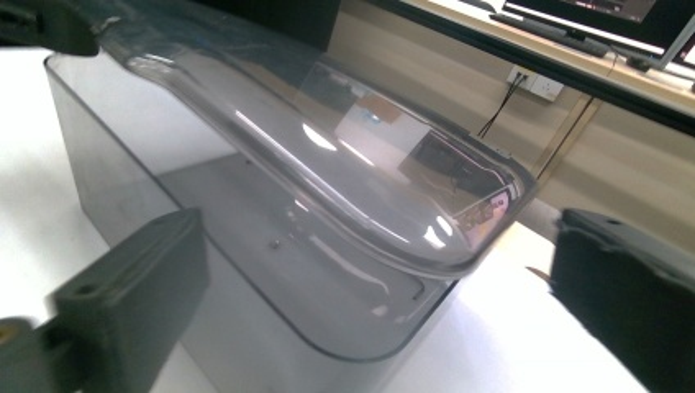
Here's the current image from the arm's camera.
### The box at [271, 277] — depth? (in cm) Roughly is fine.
I'd estimate 23 cm.

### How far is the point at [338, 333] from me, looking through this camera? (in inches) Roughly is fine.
8 in or so.

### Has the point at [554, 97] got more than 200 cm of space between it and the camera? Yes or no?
No

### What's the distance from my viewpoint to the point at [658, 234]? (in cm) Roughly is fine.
That's 117 cm.

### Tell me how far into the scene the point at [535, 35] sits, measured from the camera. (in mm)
The point at [535, 35] sits about 1288 mm away.

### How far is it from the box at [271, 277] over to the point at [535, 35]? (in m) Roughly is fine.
I get 1.44 m.

